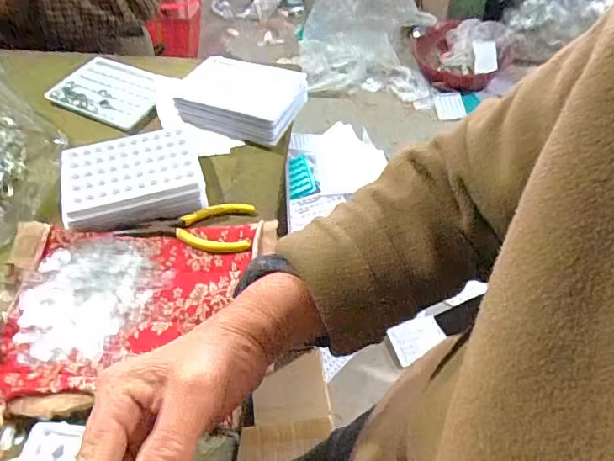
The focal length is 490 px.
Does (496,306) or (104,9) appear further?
(104,9)

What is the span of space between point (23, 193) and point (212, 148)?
0.651 ft

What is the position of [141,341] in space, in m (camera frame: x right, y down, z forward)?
(-0.128, 0.085, 0.377)

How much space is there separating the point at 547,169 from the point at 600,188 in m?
0.02

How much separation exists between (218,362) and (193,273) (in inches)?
7.04

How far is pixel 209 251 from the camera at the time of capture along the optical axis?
0.43m

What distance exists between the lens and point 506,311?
0.19m

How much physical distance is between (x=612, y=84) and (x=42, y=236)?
1.389 ft

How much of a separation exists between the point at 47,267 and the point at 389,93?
153.8cm

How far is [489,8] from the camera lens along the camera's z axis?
1714 mm

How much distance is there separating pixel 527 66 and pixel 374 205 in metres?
1.76

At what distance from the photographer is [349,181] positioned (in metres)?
1.14

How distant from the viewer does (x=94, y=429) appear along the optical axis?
23.2cm

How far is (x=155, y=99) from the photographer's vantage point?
56.9 centimetres

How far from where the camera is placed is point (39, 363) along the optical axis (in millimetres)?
359

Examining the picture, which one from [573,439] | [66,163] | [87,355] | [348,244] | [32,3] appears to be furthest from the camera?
[32,3]

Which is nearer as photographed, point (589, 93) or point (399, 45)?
point (589, 93)

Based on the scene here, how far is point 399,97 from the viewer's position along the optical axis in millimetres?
1745

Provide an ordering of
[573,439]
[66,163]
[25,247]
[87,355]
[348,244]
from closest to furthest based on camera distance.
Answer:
[573,439] < [348,244] < [87,355] < [25,247] < [66,163]

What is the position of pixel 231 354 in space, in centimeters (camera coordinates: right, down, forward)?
(-4.0, 6.5, 25.6)

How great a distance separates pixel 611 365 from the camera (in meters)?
0.17

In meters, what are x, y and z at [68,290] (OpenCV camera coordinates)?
(-0.195, 0.049, 0.399)

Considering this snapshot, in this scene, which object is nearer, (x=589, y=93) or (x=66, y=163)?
(x=589, y=93)
